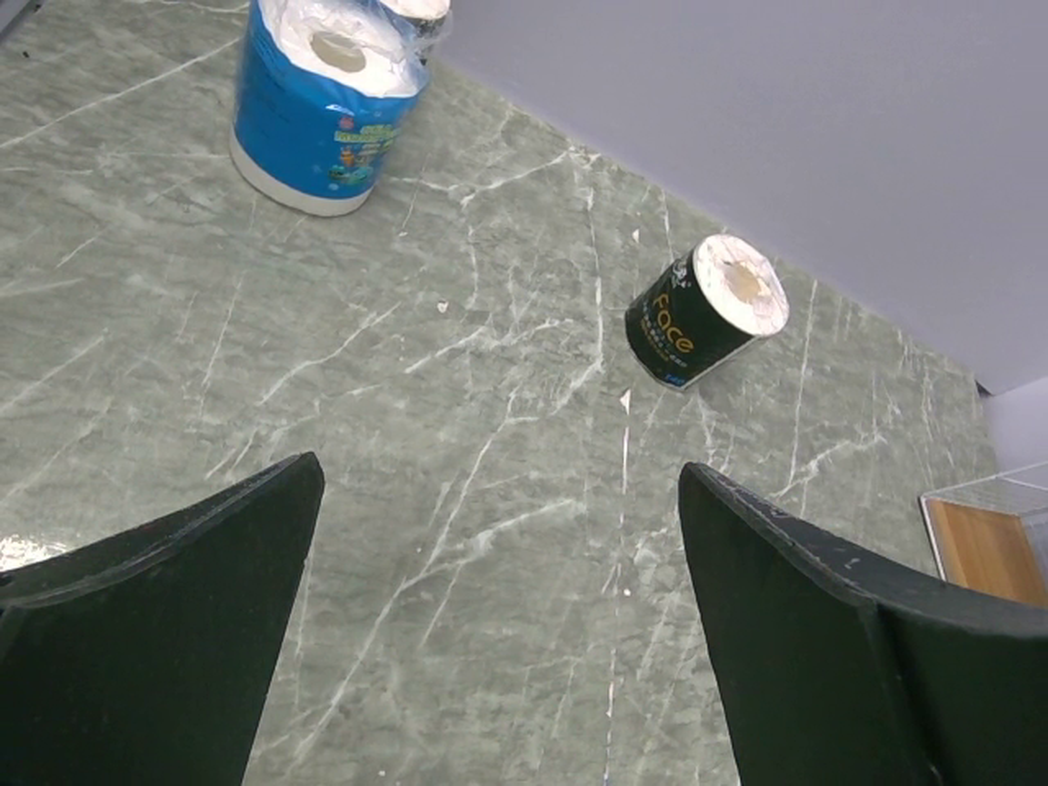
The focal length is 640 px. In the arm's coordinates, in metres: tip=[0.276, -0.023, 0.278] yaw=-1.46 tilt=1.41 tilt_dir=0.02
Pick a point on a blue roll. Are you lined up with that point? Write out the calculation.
Blue roll: at (329, 82)
Going straight down, the gripper lands at: (276, 629)
Gap right in the picture ≈ -0.048 m, after correcting for the viewing angle (in raw pixels, the point is right of the landing spot)
Gap up in the picture ≈ 0.291 m
Picture right, in the arm's axes = (cos(yaw), sin(yaw)) = (cos(-1.46), sin(-1.46)) = (0.111, -0.994)
Picture up, in the arm's axes = (-sin(yaw), cos(yaw)) = (0.994, 0.111)
Move = gap right * picture right + gap up * picture up = -0.048 * (0.111, -0.994) + 0.291 * (0.994, 0.111) = (0.284, 0.080) m
New position = tip + move = (0.276, -0.023) + (0.284, 0.080) = (0.560, 0.057) m
Distance to move = sqrt(0.284^2 + 0.080^2) = 0.295 m
Lined up (within 0.02 m)? 0.295 >= 0.02, so no
